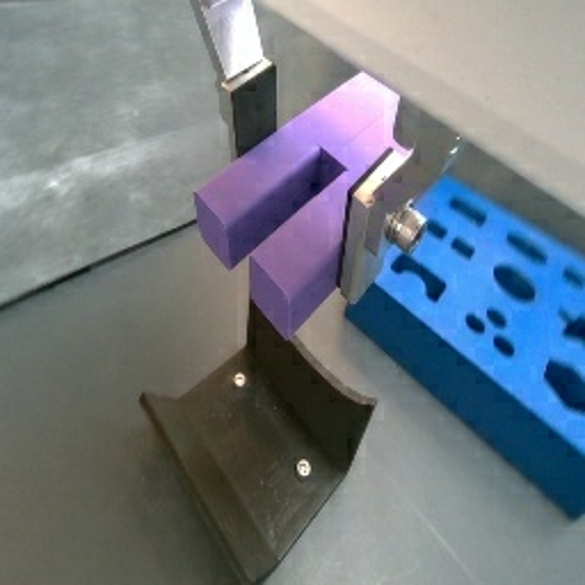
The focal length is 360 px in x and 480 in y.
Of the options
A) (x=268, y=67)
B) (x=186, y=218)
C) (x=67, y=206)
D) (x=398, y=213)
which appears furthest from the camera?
(x=186, y=218)

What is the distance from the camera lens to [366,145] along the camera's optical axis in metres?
0.150

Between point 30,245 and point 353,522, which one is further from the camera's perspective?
point 30,245

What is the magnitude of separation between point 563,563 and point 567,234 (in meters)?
0.346

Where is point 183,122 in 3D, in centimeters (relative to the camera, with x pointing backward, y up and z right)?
(-42.1, 15.2, -12.1)

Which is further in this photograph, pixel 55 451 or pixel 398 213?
pixel 55 451

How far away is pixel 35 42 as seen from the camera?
34.3cm

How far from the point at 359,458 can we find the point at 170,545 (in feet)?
0.485

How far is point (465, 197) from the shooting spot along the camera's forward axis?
1.487 feet

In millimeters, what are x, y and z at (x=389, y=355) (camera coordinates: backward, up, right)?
(-351, -46, 102)

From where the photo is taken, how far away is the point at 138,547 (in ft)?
0.750

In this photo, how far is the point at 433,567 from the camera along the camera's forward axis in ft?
0.811

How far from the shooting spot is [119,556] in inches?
8.82

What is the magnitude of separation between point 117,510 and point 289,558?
11.8 cm

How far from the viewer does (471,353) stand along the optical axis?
0.981 ft

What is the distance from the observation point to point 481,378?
294mm

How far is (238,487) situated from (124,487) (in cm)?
8.0

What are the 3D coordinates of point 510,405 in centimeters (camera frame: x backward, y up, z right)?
(-28.4, -6.8, 18.0)

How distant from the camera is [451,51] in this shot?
6.6 cm

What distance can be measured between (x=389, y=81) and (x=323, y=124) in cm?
8.2

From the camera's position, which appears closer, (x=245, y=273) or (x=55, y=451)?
(x=55, y=451)

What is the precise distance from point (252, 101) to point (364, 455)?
0.226 metres

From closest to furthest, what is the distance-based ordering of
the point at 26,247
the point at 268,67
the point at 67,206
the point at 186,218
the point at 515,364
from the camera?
1. the point at 268,67
2. the point at 515,364
3. the point at 26,247
4. the point at 67,206
5. the point at 186,218
